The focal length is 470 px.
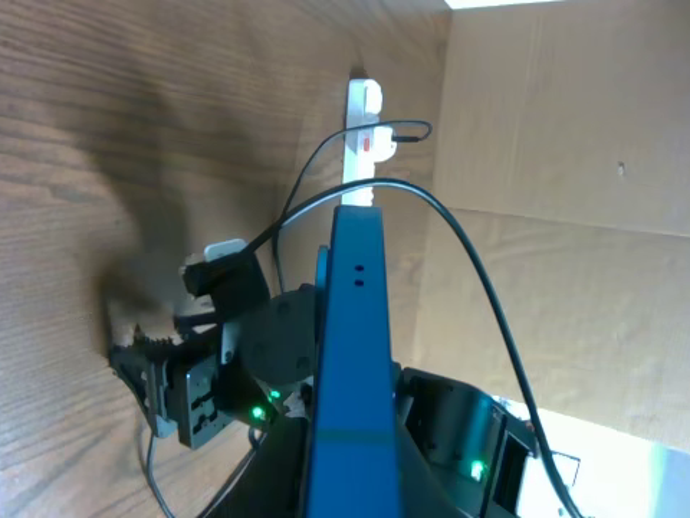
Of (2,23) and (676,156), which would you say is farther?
(676,156)

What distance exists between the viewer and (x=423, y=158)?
3.143 ft

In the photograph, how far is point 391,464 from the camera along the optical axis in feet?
0.21

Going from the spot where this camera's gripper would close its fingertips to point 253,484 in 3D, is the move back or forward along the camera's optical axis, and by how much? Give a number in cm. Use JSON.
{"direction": "back", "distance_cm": 3.4}

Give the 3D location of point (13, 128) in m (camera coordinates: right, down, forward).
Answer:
(-0.195, -0.077, 0.272)

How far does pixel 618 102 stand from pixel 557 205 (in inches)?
8.27

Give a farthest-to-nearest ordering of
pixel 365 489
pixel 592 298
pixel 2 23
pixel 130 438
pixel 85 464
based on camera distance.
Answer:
pixel 592 298 → pixel 130 438 → pixel 85 464 → pixel 2 23 → pixel 365 489

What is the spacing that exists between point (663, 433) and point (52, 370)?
104.6 centimetres

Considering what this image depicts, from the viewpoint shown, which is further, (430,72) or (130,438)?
(430,72)

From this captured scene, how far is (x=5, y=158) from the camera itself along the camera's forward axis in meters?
0.27

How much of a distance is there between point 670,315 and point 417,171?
0.55 meters

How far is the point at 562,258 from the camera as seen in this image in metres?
0.93

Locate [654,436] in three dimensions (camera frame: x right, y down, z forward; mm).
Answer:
(611, 351, 912)

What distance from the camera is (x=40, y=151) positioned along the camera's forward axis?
28.8 cm

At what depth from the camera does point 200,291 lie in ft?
1.01

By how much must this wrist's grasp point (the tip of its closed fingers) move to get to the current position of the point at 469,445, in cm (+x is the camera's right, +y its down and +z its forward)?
(6.7, 6.5, 15.1)

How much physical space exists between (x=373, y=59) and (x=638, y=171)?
543 millimetres

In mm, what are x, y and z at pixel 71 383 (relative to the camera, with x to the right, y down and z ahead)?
(-197, 89, 332)

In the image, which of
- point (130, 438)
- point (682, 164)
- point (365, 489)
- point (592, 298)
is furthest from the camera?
point (592, 298)

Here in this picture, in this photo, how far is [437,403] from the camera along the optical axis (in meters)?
0.26

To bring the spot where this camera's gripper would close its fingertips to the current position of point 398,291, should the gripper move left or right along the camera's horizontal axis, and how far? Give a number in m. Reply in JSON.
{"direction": "right", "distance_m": 0.110}

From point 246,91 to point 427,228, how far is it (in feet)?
2.21

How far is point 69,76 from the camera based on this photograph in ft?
0.97

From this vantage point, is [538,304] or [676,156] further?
[538,304]

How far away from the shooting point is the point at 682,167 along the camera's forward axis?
821 mm

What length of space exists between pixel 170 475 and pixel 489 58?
0.91 m

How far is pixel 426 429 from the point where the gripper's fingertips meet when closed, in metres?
0.17
